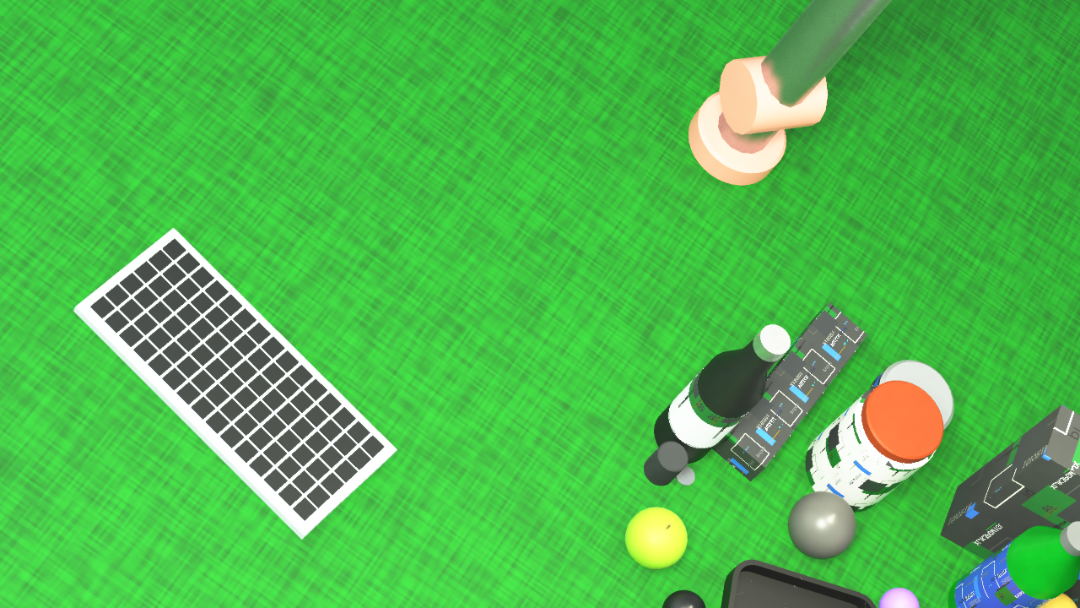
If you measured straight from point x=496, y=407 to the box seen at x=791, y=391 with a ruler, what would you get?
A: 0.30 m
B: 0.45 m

A

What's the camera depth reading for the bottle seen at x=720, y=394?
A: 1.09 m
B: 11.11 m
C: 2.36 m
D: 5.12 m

C

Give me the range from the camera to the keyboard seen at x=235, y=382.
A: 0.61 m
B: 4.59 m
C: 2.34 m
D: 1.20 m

C

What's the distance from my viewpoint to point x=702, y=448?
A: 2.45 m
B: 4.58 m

A

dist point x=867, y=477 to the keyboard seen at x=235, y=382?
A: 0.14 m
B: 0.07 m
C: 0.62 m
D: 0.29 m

C

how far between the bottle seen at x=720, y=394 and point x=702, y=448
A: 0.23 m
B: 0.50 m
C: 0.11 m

C

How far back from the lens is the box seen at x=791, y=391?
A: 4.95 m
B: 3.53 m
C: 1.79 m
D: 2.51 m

D

